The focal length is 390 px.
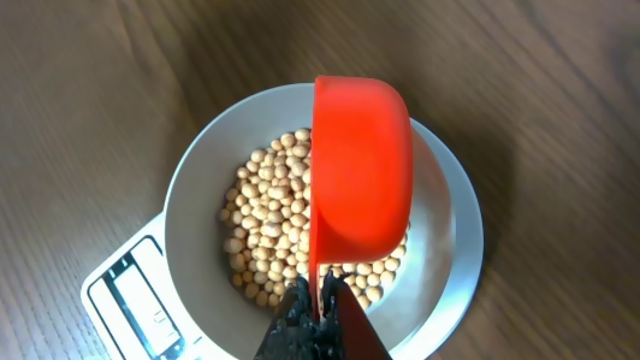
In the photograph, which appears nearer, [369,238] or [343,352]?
[343,352]

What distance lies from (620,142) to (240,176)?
224 millimetres

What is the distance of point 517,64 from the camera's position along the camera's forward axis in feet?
0.834

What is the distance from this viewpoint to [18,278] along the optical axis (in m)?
0.253

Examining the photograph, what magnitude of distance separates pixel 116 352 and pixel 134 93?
0.172 m

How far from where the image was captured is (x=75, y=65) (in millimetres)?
287

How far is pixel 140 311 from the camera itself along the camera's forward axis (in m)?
0.223

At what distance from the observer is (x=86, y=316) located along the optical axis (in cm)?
24.3

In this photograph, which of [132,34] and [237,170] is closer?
[237,170]

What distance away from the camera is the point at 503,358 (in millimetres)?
216

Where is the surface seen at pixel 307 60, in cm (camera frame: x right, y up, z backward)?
(-0.9, 8.2, -26.9)

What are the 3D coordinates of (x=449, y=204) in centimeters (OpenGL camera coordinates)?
(5.0, -0.9, -15.3)

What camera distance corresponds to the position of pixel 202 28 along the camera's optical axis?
0.283 meters

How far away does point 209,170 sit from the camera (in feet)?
0.604

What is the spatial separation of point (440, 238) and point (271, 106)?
0.306 ft

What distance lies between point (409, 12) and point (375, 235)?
222 mm

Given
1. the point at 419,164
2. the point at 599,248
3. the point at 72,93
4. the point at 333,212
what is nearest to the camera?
the point at 333,212

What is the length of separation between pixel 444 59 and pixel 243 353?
0.214 metres

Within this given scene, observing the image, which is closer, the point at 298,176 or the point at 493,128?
the point at 298,176

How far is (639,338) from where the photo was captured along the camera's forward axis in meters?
0.213

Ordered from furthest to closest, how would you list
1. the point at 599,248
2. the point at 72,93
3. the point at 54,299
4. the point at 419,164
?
1. the point at 72,93
2. the point at 54,299
3. the point at 599,248
4. the point at 419,164

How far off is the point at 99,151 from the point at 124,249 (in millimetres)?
82

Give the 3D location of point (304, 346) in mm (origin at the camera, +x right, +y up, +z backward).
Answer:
(-3, -29, -69)
